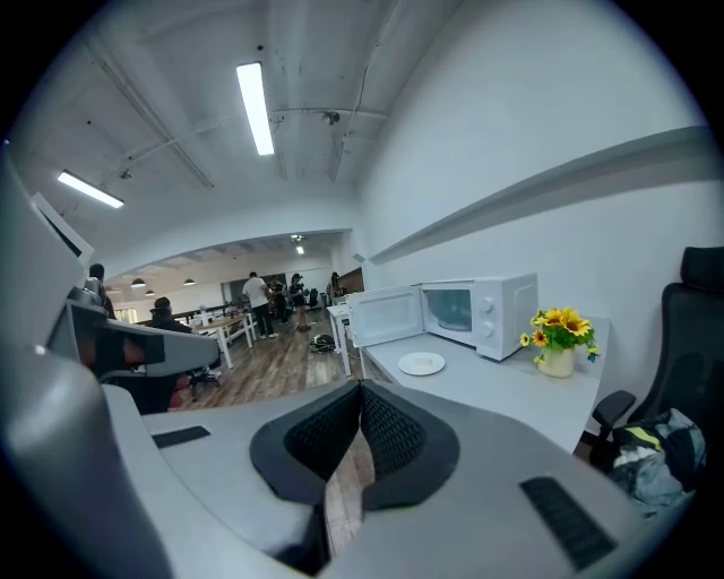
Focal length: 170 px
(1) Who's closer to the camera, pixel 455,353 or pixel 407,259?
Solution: pixel 455,353
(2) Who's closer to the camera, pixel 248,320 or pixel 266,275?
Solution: pixel 248,320
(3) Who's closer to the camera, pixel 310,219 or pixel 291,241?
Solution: pixel 310,219
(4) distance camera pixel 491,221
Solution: approximately 3.3 feet
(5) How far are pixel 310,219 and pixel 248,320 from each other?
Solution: approximately 10.0 feet
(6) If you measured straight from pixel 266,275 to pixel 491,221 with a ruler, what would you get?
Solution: approximately 19.0 feet
